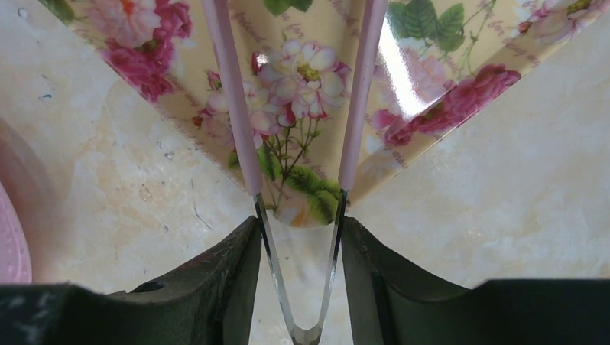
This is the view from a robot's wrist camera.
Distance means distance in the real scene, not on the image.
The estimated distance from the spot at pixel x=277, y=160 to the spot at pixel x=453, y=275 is 12.5 centimetres.
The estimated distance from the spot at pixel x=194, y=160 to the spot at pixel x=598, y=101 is 20.0 centimetres.
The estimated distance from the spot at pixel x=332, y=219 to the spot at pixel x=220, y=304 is 9.3 centimetres.
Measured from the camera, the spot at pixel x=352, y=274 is 11.2 centimetres away.
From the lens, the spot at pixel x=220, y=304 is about 7.8 centimetres away.
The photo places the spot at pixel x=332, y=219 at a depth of 16.4 centimetres.
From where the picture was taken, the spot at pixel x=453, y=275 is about 19.2 centimetres away.
